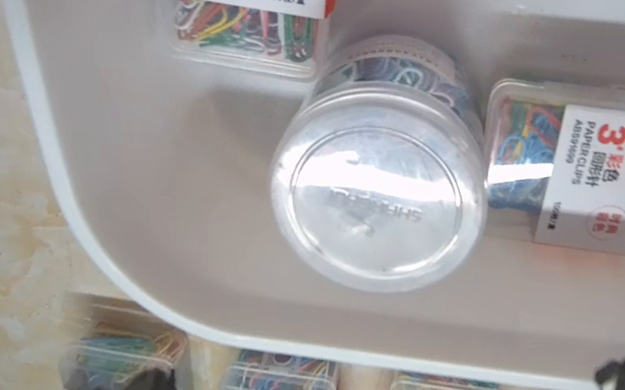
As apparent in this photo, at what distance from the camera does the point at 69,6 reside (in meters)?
0.147

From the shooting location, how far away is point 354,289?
0.172 meters

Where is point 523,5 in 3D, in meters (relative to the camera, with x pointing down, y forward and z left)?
(-0.056, 0.159, -0.067)

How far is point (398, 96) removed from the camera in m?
0.140

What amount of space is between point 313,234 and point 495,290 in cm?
6.0

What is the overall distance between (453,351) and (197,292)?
77 millimetres

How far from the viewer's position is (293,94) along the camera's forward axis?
197 mm

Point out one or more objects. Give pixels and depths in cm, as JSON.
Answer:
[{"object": "round tub", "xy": [378, 198], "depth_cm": 15.1}, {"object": "storage box", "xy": [445, 340], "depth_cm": 16.1}]

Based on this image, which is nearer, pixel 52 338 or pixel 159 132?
pixel 159 132

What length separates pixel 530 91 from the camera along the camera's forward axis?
0.152 metres

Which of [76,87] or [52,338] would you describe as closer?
[76,87]

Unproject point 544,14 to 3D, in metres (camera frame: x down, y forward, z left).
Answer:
(-0.054, 0.159, -0.075)

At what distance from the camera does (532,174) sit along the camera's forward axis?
164mm

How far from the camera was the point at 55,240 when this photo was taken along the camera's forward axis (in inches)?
10.54

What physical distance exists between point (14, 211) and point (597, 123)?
0.801 ft

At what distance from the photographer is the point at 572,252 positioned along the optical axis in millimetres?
176

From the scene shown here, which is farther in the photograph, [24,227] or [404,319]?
[24,227]

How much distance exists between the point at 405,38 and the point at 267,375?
16.0 centimetres
